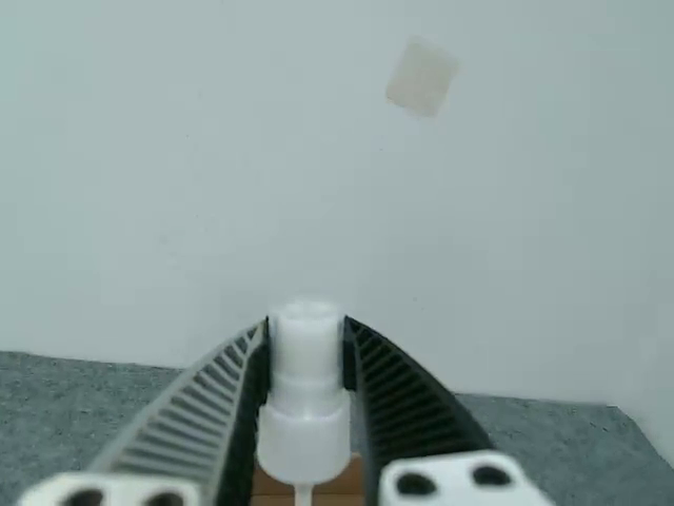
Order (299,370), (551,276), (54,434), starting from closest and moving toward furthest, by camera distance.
(299,370), (54,434), (551,276)

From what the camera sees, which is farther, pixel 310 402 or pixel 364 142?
pixel 364 142

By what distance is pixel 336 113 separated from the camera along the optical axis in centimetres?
44.4

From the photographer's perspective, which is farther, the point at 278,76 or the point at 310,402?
the point at 278,76

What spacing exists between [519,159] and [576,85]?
0.278 ft

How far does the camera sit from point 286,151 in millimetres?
451

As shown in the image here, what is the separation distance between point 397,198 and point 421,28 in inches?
6.25

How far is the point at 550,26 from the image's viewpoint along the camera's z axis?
439 millimetres

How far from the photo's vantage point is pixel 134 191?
17.41 inches

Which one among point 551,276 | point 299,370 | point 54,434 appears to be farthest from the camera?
point 551,276

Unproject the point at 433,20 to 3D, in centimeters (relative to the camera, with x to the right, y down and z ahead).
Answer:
(8.6, -20.8, 42.0)

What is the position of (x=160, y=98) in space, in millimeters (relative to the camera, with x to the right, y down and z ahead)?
(-151, -137, 411)

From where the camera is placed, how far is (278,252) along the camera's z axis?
0.49 metres

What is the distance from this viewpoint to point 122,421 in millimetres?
415

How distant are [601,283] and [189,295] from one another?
489 mm

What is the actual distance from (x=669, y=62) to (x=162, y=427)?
1.873 ft

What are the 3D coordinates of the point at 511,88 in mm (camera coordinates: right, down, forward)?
(169, -163, 461)

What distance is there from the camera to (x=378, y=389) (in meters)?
0.10

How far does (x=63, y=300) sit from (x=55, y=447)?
151 millimetres

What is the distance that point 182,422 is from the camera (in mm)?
87

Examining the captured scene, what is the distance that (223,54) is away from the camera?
402 mm

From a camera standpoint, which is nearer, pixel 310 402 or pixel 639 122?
pixel 310 402

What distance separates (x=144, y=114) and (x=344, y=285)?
10.26 inches
